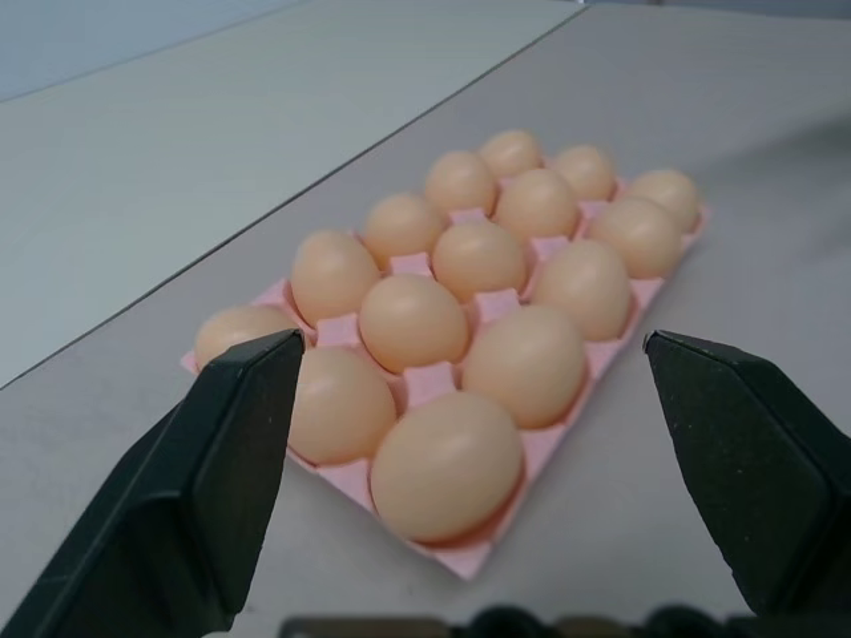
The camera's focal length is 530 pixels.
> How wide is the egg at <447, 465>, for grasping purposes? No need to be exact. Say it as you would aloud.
Forty-nine millimetres.
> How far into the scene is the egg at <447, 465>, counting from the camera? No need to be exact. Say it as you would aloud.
One hundred fifty-one millimetres.
